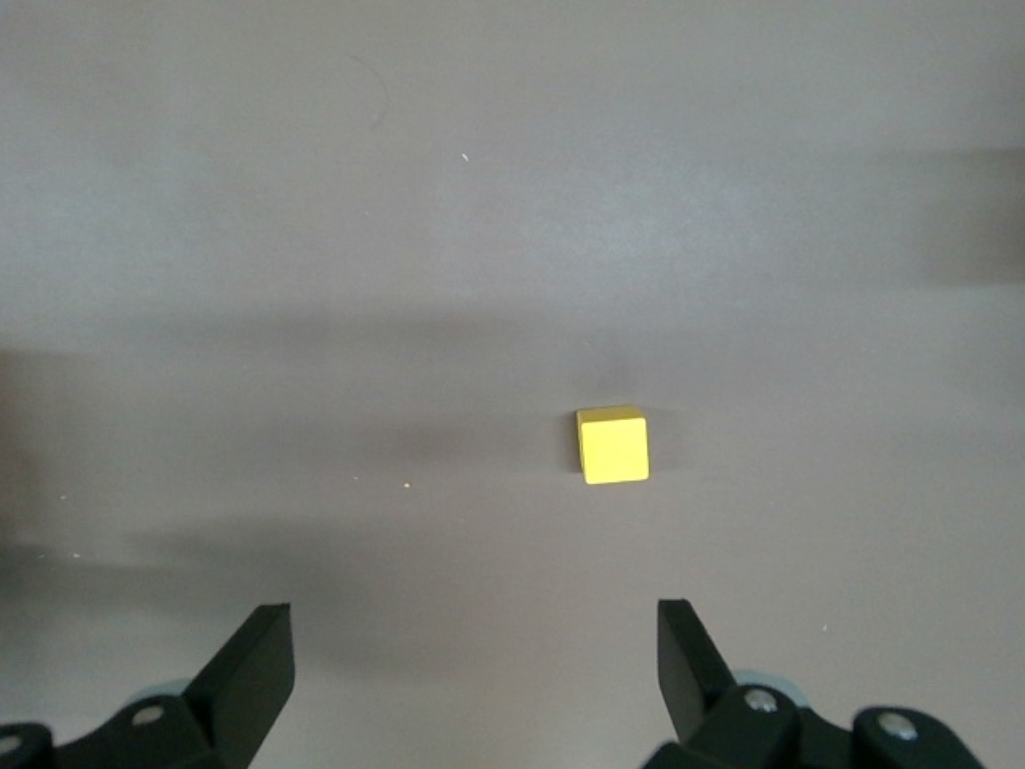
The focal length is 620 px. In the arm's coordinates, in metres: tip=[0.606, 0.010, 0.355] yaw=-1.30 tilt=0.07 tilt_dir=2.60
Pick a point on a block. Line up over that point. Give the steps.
Block: pixel (612, 447)
Going straight down, the gripper lands at: (522, 387)
Error right in the picture ~ 0.070 m
Error up in the picture ~ -0.040 m
Picture right, in the arm's axes = (cos(yaw), sin(yaw)) = (cos(-1.30), sin(-1.30)) = (0.267, -0.964)
Picture up, in the arm's axes = (-sin(yaw), cos(yaw)) = (0.964, 0.267)
Move = error right * picture right + error up * picture up = 0.070 * (0.267, -0.964) + (-0.040) * (0.964, 0.267) = (-0.020, -0.078) m
Target = tip + move = (0.606, 0.010) + (-0.020, -0.078) = (0.586, -0.068) m
Length of the move = sqrt((-0.020)**2 + (-0.078)**2) = 0.081 m
Lined up before the move (within 0.02 m)? 0.081 >= 0.02, so no
